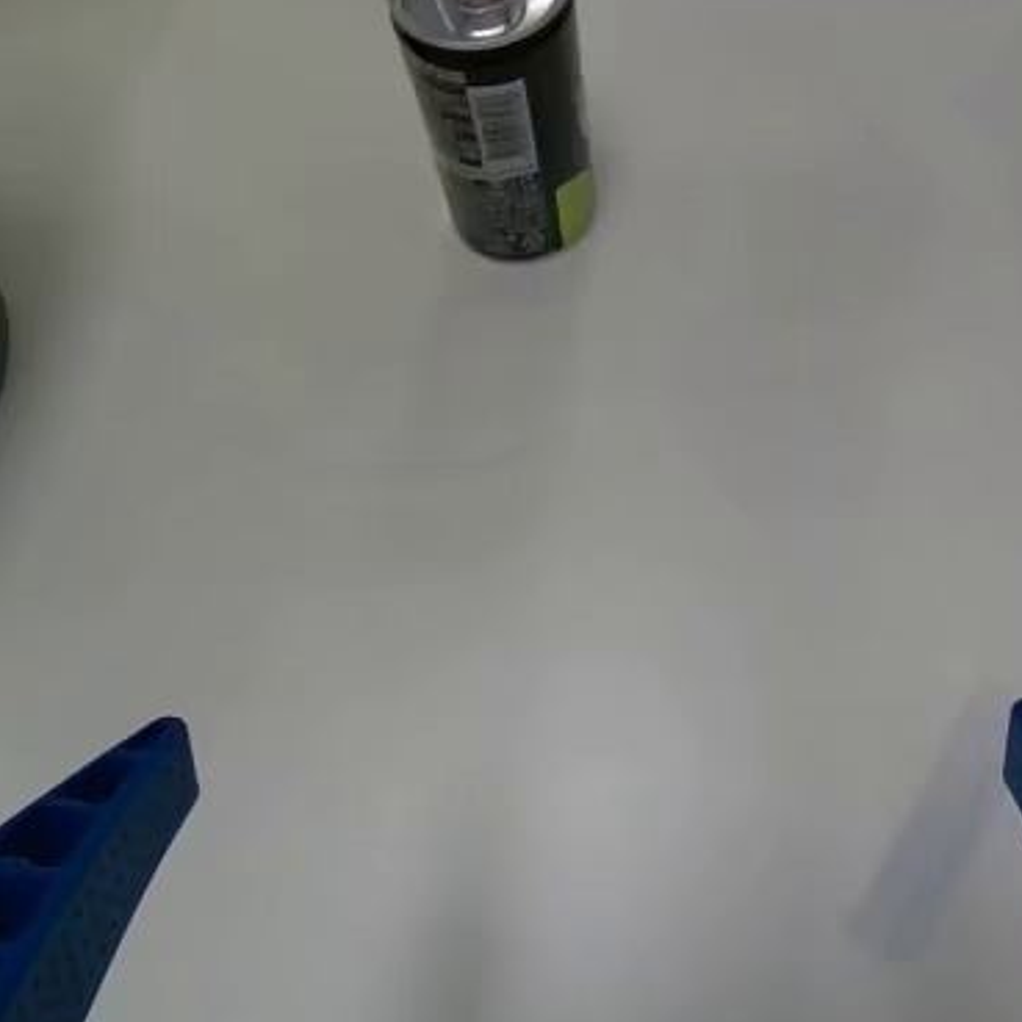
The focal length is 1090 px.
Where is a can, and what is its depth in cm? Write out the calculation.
Position in the image: (488, 31)
Edges: (422, 109), (578, 61)
Span in pixels = √((578 - 422)² + (109 - 61)²) = 163 px
Actual span ≈ 4.8 cm
Distance = focal length × actual span / span in pixels = 1090 × 4.8 / 163 = 32.1 cm
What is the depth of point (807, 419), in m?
0.351
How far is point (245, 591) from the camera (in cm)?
33.7
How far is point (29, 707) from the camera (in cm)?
32.5
